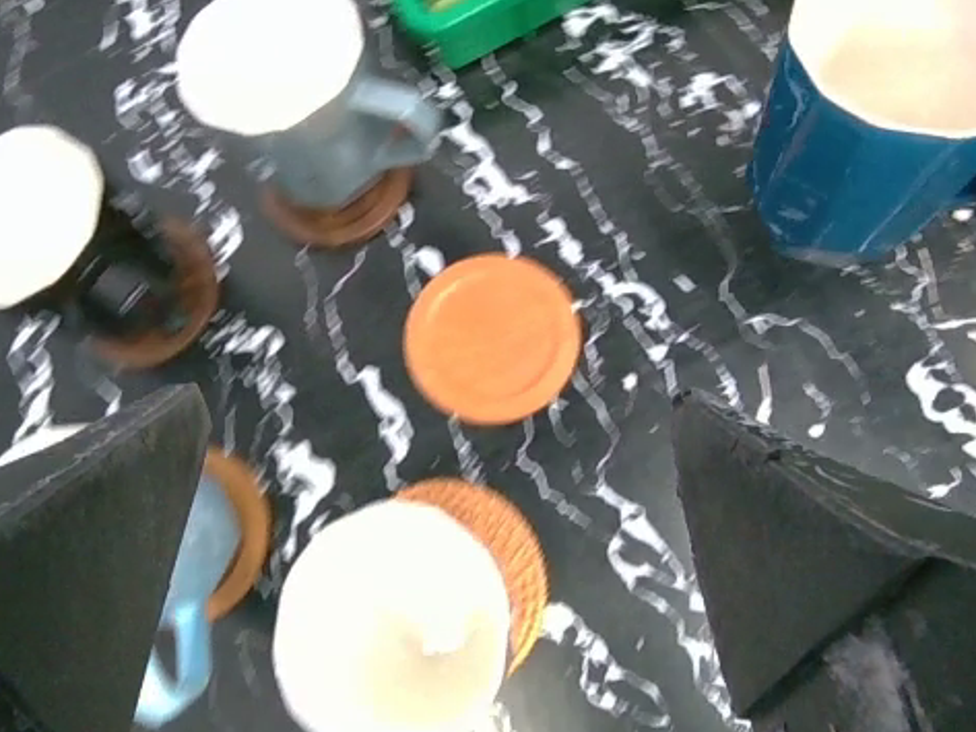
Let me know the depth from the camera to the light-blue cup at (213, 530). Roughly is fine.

Approximately 365 mm

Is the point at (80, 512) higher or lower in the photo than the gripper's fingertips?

Lower

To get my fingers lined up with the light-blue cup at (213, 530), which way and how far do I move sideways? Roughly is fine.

Left by 103 mm

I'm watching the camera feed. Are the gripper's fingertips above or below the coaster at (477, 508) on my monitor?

Above

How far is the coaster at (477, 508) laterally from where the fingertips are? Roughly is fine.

Right by 19 mm

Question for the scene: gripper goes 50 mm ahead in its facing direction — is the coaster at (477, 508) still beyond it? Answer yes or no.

Yes

